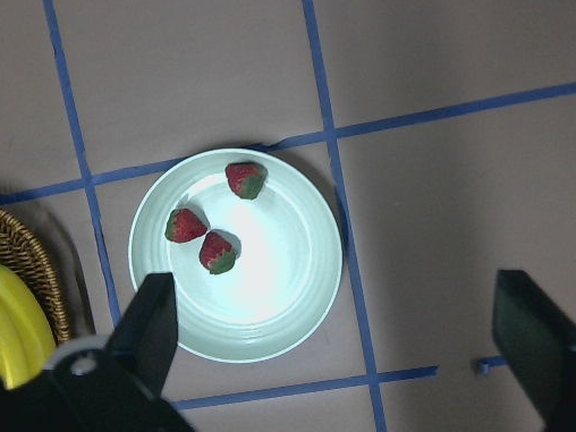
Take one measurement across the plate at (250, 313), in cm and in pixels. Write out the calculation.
True size ≈ 19.7 cm
Opposite edges: (171, 169), (304, 338)
Apparent size = √((304 - 171)² + (338 - 169)²) = 215 px
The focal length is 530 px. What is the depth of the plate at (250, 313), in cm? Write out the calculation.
Depth = focal length · true size / apparent size = 530 · 19.7 / 215 = 48.6 cm
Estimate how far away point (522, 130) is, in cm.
46.9
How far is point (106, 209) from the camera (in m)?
0.510
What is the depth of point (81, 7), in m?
0.491
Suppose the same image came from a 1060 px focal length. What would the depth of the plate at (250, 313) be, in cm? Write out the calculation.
Depth = focal length · true size / apparent size = 1060 · 19.7 / 215 = 97.1 cm
